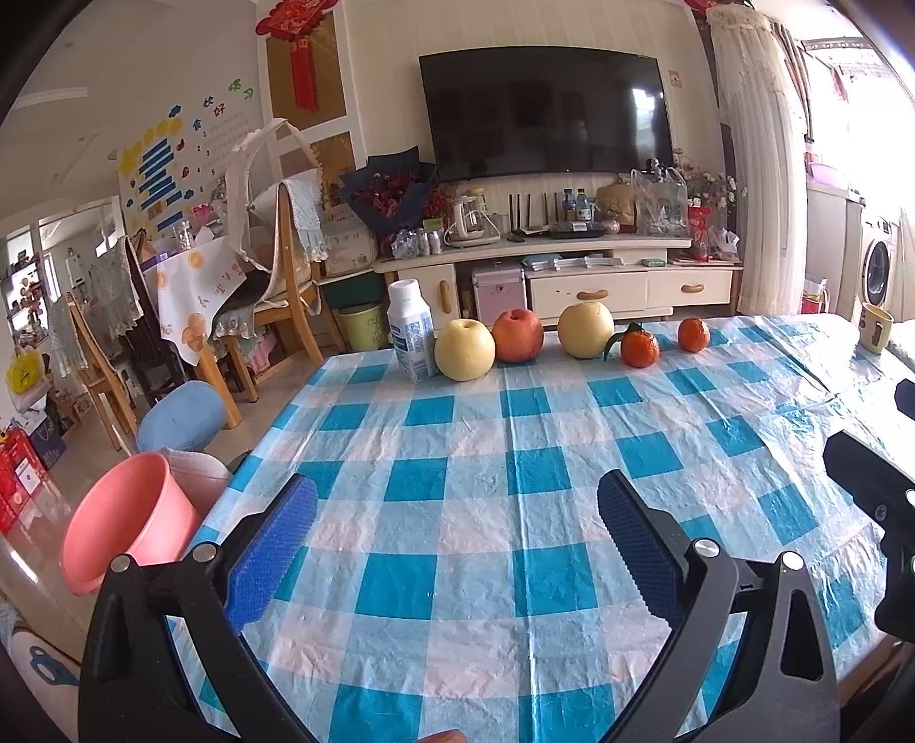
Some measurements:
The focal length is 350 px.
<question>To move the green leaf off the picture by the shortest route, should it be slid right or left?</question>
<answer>Right.</answer>
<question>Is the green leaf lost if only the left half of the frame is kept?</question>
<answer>Yes.</answer>
